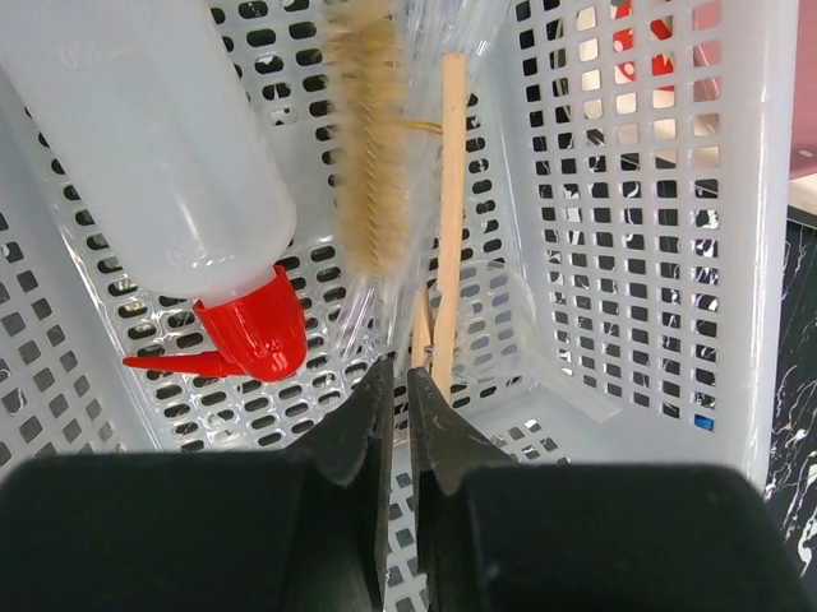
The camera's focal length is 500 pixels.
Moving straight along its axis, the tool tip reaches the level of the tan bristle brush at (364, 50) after 0.114 m.
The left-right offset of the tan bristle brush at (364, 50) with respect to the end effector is 0.016 m to the left.
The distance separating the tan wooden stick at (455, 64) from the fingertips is 0.108 m.
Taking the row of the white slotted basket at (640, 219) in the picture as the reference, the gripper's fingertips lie below it.
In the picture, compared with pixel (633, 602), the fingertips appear higher.
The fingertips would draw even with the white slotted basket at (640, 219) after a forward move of 0.070 m.
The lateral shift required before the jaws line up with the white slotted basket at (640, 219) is 0.091 m to the right.
